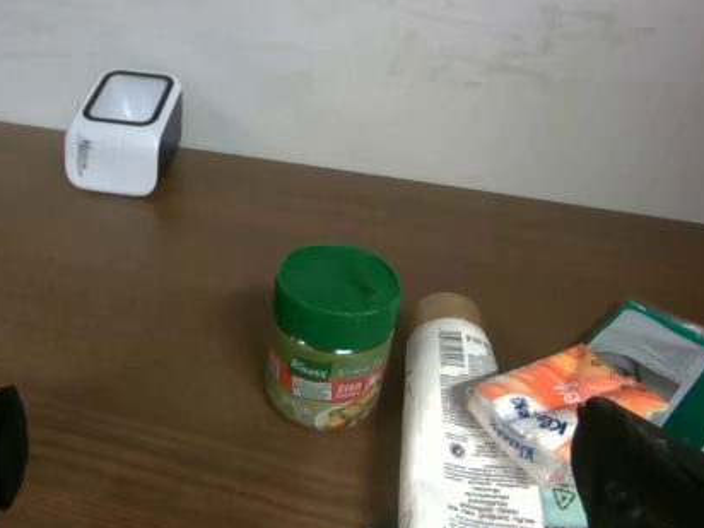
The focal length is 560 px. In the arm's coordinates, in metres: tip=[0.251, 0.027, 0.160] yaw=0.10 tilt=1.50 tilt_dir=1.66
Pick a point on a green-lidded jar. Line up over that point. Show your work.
Green-lidded jar: pixel (337, 284)
Spot straight below the gripper: below the picture
Offset right in the picture ≈ 0.032 m
Offset up in the picture ≈ 0.171 m
Picture right, in the arm's axes = (cos(yaw), sin(yaw)) = (cos(0.10), sin(0.10)) = (0.995, 0.100)
Picture up, in the arm's axes = (-sin(yaw), cos(yaw)) = (-0.100, 0.995)
Move = offset right × picture right + offset up × picture up = 0.032 × (0.995, 0.100) + 0.171 × (-0.100, 0.995) = (0.015, 0.173) m
Goal = tip + move = (0.251, 0.027) + (0.015, 0.173) = (0.266, 0.200) m
Length of the move = √(0.015² + 0.173²) = 0.174 m
Lined up to begin with (within 0.02 m)? 0.174 ≥ 0.02, so no
